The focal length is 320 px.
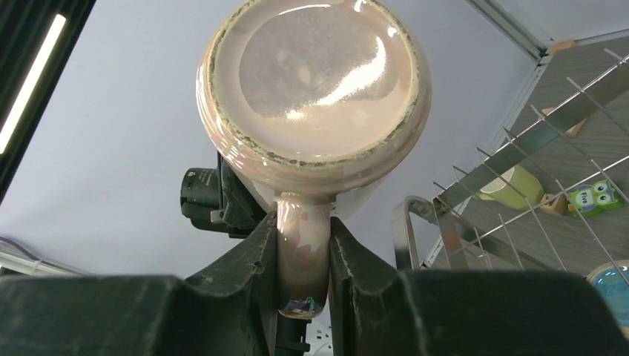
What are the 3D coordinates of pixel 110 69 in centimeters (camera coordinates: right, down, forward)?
(-42.2, -23.7, 66.8)

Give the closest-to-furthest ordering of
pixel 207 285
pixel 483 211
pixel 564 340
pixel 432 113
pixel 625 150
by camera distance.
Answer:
pixel 564 340 → pixel 207 285 → pixel 625 150 → pixel 483 211 → pixel 432 113

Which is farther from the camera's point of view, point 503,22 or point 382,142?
point 503,22

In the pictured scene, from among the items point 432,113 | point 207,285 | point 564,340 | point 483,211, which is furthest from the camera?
point 432,113

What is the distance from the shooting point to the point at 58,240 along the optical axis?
2.347 ft

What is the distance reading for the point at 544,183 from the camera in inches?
25.63

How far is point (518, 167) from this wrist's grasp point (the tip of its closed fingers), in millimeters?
613

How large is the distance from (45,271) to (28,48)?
0.467 metres

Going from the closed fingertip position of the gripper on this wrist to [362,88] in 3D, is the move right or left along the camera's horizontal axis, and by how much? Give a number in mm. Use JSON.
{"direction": "right", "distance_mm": 21}

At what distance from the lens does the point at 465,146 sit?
87.4cm

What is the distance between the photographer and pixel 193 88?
709 millimetres

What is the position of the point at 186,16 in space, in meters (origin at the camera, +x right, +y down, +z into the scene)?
(-0.264, -0.352, 0.677)

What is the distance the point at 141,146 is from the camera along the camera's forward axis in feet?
2.333

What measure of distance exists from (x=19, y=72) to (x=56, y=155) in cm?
17.1

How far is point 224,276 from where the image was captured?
0.253 ft

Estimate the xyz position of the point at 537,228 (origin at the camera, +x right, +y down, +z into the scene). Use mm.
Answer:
(447, 91, 626)

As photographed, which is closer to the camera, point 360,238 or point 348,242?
point 348,242

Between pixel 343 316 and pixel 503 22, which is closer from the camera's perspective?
pixel 343 316

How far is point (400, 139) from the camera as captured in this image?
4.31 inches

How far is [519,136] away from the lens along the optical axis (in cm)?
30.3

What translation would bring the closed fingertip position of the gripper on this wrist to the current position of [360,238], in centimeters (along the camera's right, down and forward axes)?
(13.7, 13.3, 70.9)

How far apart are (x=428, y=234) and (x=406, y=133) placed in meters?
0.829

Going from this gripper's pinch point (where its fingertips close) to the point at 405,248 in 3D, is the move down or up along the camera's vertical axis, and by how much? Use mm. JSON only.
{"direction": "down", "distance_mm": 44}

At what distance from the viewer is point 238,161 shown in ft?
0.366

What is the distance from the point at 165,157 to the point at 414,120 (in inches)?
28.24

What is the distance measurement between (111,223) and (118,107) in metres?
0.264

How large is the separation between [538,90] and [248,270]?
94.3 centimetres
